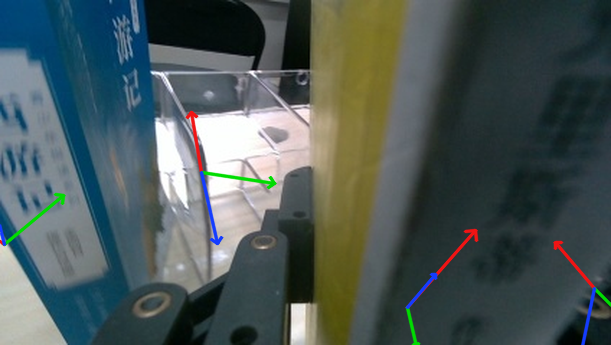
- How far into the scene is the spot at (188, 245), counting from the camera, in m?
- 0.296 meters
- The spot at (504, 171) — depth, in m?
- 0.045 meters
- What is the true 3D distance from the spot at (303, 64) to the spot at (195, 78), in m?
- 1.291 meters
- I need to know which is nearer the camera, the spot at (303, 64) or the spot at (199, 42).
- The spot at (199, 42)
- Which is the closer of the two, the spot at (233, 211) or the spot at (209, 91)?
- The spot at (209, 91)
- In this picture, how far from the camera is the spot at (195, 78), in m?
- 0.271 meters
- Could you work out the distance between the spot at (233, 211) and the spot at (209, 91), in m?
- 0.132 meters
